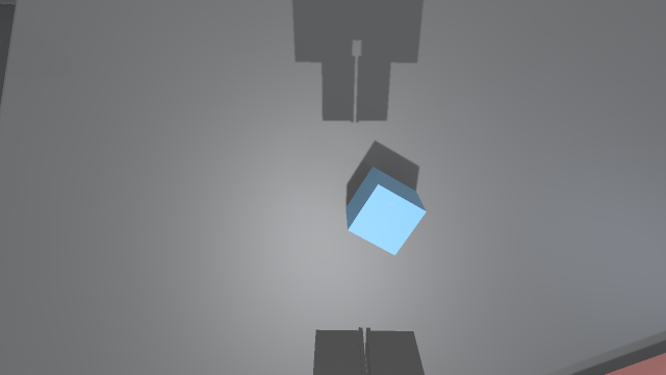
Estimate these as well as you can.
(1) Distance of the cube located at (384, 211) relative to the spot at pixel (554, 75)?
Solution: It comes to 9.9 centimetres.
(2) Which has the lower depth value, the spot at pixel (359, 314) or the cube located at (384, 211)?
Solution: Going with the cube located at (384, 211).
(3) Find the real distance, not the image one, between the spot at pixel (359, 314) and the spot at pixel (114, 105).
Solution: About 16.3 centimetres.
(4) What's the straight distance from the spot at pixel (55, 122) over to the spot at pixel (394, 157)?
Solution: Best guess: 16.0 centimetres.
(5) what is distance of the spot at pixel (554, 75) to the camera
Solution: Close to 20.5 centimetres.
